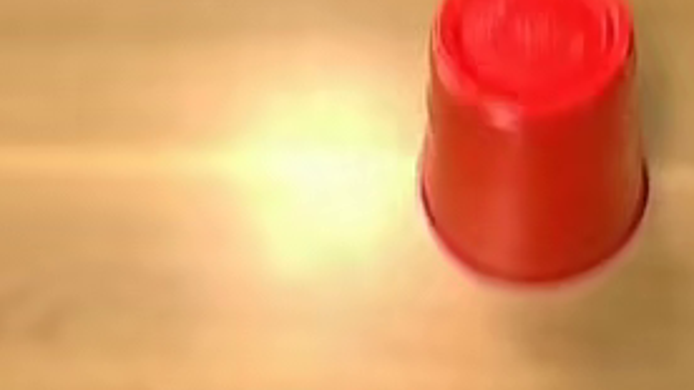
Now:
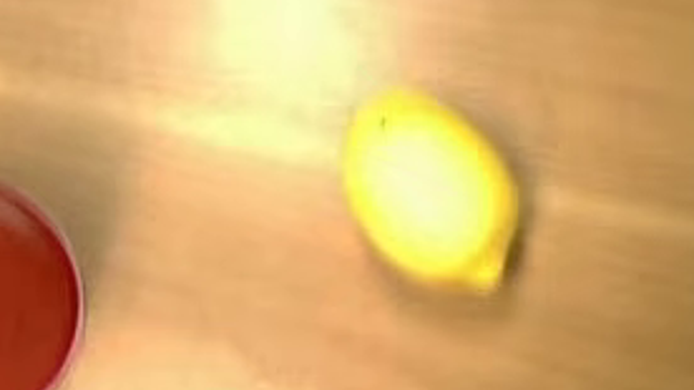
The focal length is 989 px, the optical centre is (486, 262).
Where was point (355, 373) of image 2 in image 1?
[445, 332]
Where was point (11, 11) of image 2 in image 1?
[127, 97]
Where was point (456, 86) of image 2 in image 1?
hidden
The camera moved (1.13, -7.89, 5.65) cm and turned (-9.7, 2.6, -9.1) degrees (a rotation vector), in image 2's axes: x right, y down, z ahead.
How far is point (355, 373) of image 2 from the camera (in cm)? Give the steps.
Same point in image 1: (445, 332)
Lens distortion: small
With the camera's turn undone = (445, 332) rotated by (9.7, -2.6, 9.1) degrees = (403, 154)
Parallax in y = 154 − 373 = -219 px
Pixels from centre = 154 − 262 = -108 px
Depth = (focal length × move down − pixels from centre × move ahead) ÷ parallax = (989 × (-7.89) − (-108) × 5.65) ÷ (-219) = (-7803.21 − (-610.2)) ÷ (-219) = -7193.01 ÷ (-219) = 32.8 cm
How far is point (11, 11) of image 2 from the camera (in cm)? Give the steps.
Same point in image 1: (127, 97)
Lens distortion: small
With the camera's turn undone = (127, 97) rotated by (9.7, -2.6, 9.1) degrees = (103, -149)
Parallax in y = -149 − 11 = -160 px
Pixels from centre = -149 − 262 = -411 px
Depth = (focal length × move down − pixels from centre × move ahead) ÷ parallax = (989 × (-7.89) − (-411) × 5.65) ÷ (-160) = (-7803.21 − (-2322.15)) ÷ (-160) = -5481.06 ÷ (-160) = 34.3 cm
